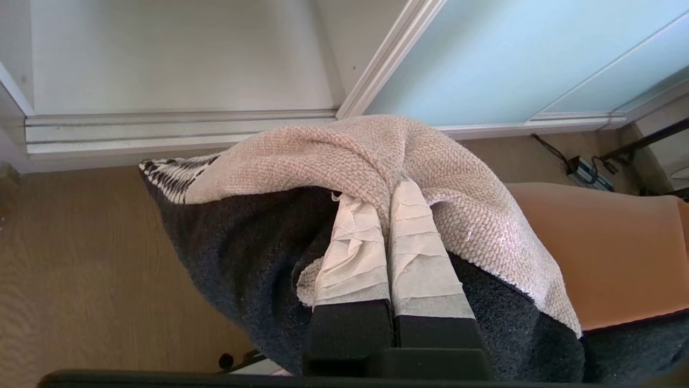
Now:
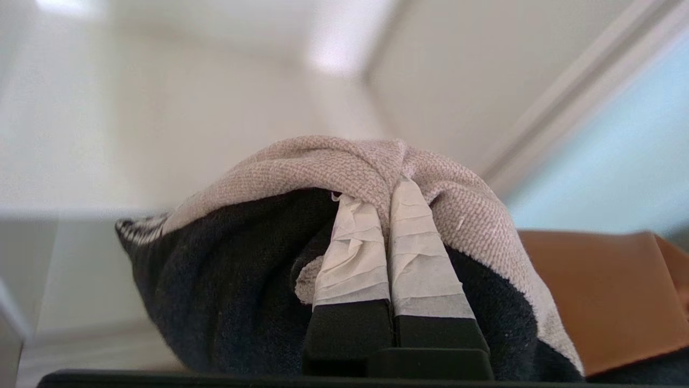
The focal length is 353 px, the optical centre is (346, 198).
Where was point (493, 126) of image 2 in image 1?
out of view
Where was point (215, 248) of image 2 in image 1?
moved
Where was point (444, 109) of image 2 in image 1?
out of view
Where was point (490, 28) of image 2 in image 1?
out of view
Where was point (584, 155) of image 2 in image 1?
out of view
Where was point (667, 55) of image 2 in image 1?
out of view
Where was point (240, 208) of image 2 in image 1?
moved
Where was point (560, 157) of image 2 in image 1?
out of view
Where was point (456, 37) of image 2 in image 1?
out of view
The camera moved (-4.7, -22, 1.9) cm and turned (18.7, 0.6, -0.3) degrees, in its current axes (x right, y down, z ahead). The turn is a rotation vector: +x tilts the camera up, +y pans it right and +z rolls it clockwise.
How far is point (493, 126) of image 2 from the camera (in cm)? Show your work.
In image 1: out of view, so can't triangulate
Estimated depth: about 59.3 cm
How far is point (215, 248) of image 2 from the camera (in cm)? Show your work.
In image 1: it moved, so can't triangulate
Estimated depth: about 13.1 cm
